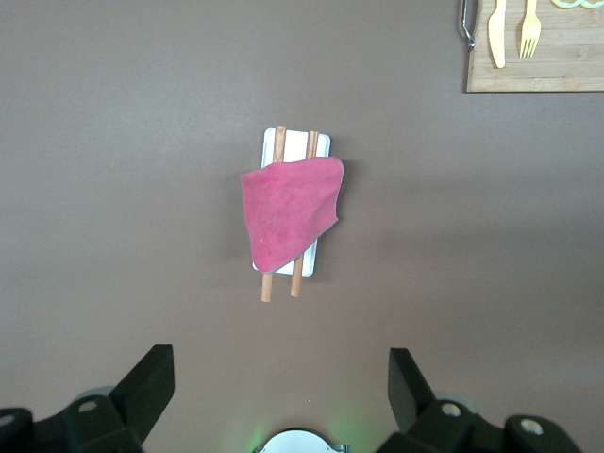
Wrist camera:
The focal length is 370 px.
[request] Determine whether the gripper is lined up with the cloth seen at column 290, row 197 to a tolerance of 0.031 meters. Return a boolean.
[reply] false
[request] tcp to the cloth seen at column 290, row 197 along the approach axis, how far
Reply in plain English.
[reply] That'd be 0.333 meters.
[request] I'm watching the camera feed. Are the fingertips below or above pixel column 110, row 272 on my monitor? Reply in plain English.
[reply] In the photo, the fingertips are below pixel column 110, row 272.
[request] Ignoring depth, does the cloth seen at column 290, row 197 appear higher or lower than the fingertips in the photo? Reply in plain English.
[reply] In the photo, the cloth seen at column 290, row 197 appears higher than the fingertips.
